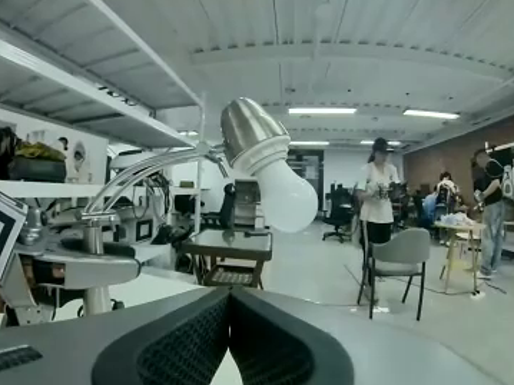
the lamp at pixel <257, 142> range from camera: 7 in
the pale bulb at pixel <288, 198> / the lamp at pixel <257, 142> distance: 2 in
